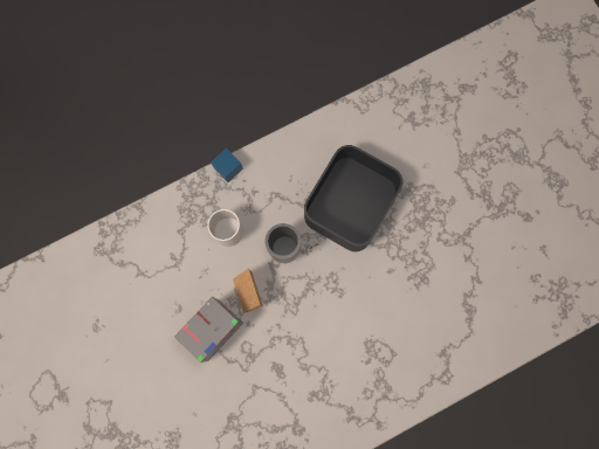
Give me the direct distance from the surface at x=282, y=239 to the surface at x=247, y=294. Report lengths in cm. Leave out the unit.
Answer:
10
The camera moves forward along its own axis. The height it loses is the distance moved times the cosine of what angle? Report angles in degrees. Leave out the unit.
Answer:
11
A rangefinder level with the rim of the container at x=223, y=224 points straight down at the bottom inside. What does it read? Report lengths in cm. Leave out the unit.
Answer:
5
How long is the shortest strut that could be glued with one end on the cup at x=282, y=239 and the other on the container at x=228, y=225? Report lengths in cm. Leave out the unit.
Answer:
4
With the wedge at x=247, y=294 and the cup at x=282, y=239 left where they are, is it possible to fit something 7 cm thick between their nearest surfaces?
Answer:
No
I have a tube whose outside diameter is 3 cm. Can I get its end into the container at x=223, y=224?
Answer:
Yes
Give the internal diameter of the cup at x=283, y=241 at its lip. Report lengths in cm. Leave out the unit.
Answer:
4
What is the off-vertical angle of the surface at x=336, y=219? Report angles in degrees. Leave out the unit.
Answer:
90
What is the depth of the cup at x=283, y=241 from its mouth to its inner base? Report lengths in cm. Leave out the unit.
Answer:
7
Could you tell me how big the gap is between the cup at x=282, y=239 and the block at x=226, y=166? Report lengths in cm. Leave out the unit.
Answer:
12
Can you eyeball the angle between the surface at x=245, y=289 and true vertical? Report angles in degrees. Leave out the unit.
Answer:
27
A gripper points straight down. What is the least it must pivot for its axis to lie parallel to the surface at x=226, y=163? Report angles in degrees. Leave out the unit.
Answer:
90
